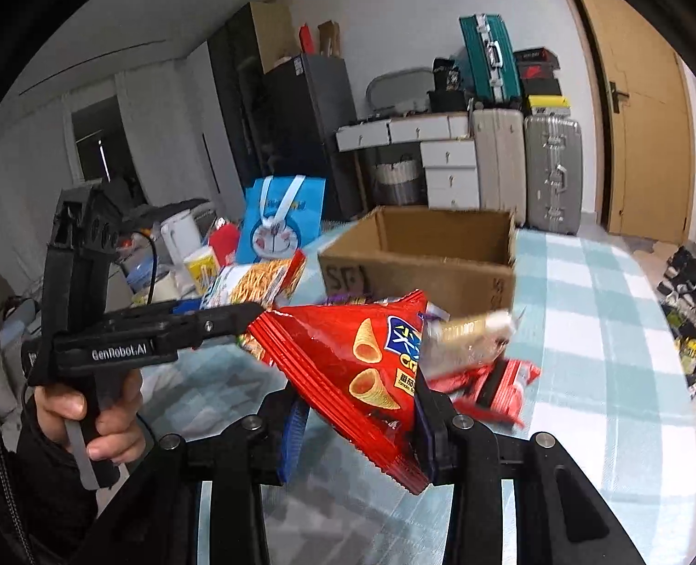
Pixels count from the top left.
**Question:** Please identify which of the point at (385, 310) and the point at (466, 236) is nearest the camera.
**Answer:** The point at (385, 310).

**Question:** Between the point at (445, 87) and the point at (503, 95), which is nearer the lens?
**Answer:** The point at (503, 95).

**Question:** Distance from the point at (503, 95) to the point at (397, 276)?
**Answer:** About 74.2 inches.

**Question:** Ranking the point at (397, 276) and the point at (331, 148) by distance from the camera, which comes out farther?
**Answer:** The point at (331, 148).

